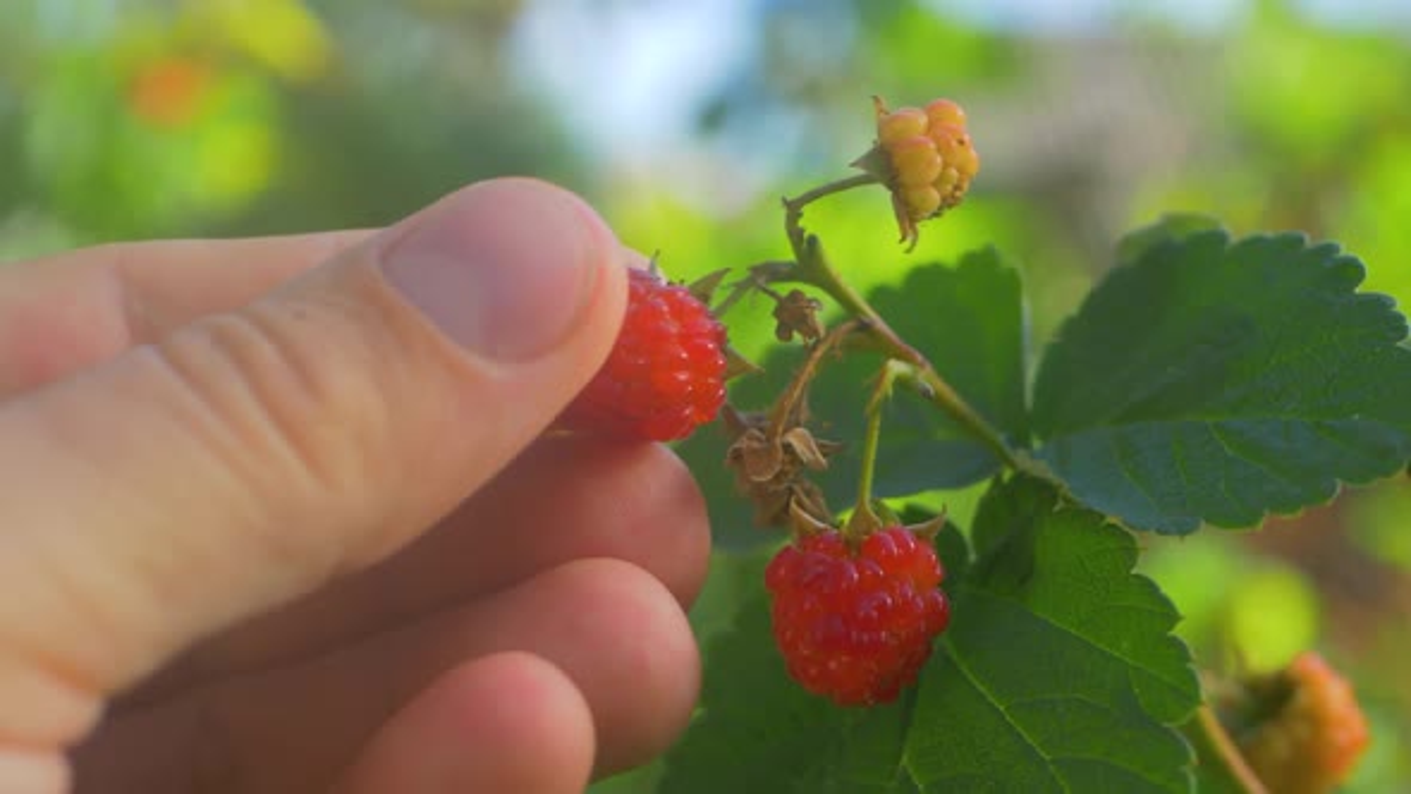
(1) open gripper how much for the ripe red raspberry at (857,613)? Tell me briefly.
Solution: Roughly 1.5 centimetres.
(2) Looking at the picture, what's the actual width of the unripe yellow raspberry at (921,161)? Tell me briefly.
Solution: Maybe 1.0 centimetres.
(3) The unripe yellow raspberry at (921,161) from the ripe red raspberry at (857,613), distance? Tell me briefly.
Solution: Best guess: 3.8 centimetres.
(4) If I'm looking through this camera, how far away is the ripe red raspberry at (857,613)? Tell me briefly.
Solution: About 18.2 centimetres from the camera.
